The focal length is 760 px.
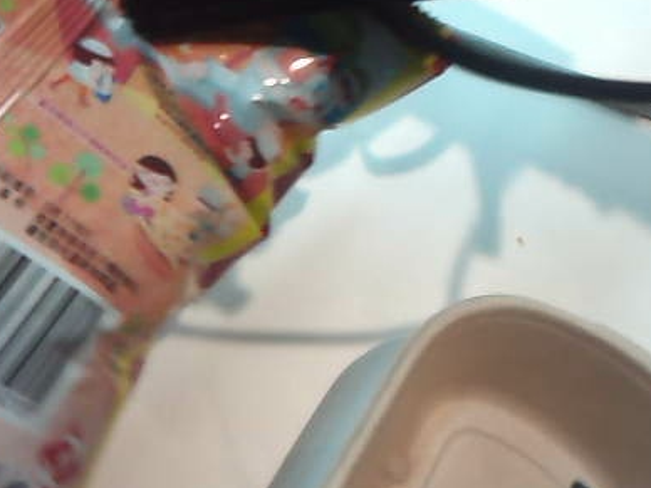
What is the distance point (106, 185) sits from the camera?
0.478ft

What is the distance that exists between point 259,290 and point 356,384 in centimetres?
4.7

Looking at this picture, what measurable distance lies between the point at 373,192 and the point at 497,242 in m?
0.051

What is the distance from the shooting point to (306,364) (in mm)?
260

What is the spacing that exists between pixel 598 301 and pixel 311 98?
0.167 meters

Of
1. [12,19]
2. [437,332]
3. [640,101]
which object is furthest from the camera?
[640,101]

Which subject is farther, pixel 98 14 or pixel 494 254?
pixel 494 254

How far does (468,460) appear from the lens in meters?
0.254

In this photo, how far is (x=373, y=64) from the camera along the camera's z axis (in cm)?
17.5

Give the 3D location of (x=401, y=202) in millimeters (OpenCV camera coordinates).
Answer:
(29, -16, 289)

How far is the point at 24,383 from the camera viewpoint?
139 millimetres

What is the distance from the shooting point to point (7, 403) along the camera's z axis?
137 mm

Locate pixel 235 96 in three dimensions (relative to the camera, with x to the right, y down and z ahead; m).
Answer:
(-0.019, -0.031, 0.161)

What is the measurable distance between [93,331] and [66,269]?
0.013m

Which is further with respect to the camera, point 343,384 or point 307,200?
point 307,200

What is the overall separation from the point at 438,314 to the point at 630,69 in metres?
0.182

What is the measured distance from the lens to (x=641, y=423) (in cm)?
23.6

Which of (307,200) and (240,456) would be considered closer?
(240,456)

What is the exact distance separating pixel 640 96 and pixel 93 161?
26.0cm

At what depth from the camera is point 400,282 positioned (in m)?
0.276

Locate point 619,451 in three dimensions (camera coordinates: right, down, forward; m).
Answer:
(0.096, 0.068, 0.247)

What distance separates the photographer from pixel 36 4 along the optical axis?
14.2 cm

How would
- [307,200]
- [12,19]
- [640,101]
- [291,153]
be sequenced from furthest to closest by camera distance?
[640,101]
[307,200]
[291,153]
[12,19]
